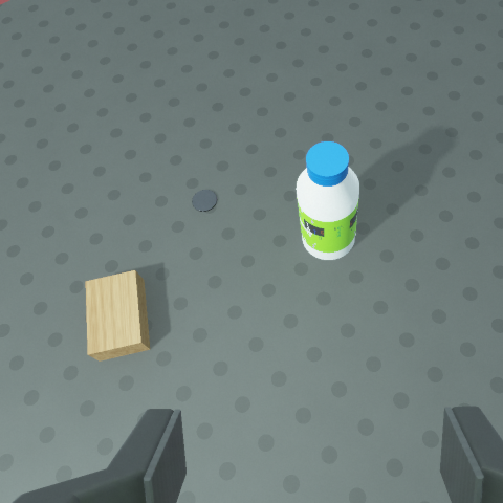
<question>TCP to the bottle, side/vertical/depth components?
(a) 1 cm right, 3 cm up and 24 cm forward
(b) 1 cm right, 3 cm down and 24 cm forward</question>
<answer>a</answer>
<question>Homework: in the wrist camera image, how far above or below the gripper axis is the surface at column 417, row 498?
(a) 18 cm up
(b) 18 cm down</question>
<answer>b</answer>
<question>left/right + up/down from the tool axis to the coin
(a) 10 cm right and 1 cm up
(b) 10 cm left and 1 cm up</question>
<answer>b</answer>
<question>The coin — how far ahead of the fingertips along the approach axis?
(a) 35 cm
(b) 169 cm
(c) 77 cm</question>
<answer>a</answer>
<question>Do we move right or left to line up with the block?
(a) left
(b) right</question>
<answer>a</answer>
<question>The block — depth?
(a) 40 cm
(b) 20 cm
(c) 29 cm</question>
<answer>a</answer>
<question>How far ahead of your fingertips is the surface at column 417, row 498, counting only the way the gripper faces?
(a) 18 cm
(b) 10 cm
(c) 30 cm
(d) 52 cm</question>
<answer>a</answer>
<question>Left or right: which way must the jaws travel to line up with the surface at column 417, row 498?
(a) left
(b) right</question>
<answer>b</answer>
